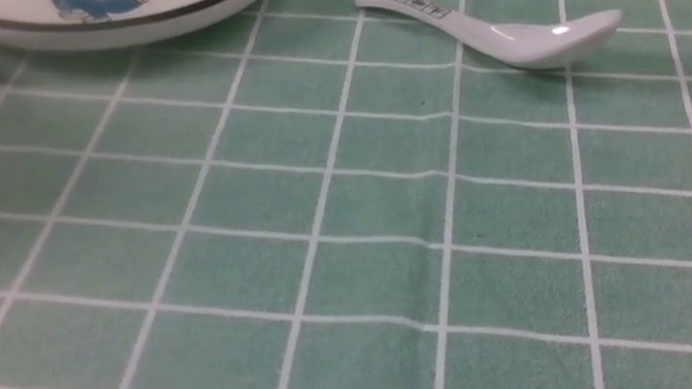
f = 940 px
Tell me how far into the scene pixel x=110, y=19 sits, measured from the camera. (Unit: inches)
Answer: Roughly 18 inches
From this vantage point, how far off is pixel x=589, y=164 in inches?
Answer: Roughly 14 inches
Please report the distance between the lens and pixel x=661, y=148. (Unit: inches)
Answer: Roughly 15 inches
